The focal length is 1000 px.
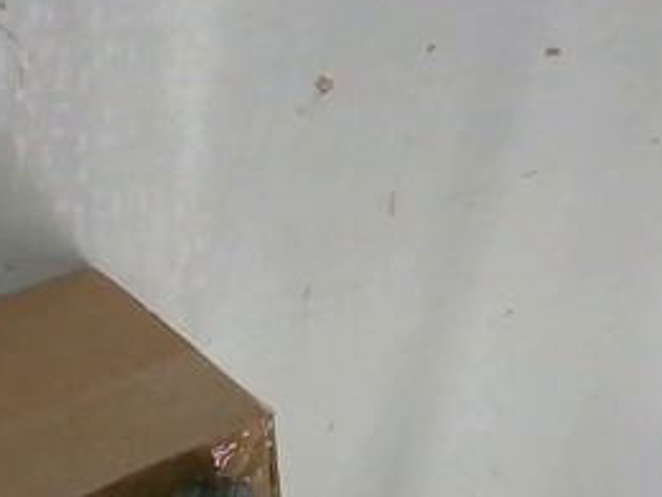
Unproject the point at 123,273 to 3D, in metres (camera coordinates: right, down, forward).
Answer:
(-0.042, 0.005, 0.196)

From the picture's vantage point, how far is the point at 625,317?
1.029ft

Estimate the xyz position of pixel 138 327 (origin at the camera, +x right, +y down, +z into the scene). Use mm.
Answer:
(-33, 14, 169)

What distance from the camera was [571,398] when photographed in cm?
31.3

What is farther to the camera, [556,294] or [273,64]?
[556,294]

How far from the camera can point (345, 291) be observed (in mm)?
236

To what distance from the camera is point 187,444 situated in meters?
0.139

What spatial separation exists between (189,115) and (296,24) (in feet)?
0.093

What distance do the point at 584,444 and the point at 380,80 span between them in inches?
6.41

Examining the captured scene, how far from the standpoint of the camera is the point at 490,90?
24.2 centimetres

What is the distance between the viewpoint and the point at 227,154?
20.2 centimetres

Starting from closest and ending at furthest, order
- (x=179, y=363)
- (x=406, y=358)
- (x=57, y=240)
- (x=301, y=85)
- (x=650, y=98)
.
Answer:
(x=179, y=363) → (x=57, y=240) → (x=301, y=85) → (x=406, y=358) → (x=650, y=98)

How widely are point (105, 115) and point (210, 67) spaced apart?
0.91 inches

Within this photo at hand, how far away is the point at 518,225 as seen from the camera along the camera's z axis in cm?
26.6

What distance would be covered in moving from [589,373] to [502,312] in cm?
5.4

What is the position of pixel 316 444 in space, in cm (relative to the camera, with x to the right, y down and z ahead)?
(-0.4, 5.0, 24.9)

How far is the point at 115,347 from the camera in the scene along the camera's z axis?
0.163m

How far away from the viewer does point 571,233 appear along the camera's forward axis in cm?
28.2

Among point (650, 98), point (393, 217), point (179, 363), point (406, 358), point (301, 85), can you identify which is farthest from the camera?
point (650, 98)

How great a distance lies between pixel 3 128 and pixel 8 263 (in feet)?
0.083

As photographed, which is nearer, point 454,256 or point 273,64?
point 273,64

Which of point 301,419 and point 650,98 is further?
point 650,98

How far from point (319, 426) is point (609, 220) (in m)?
0.105
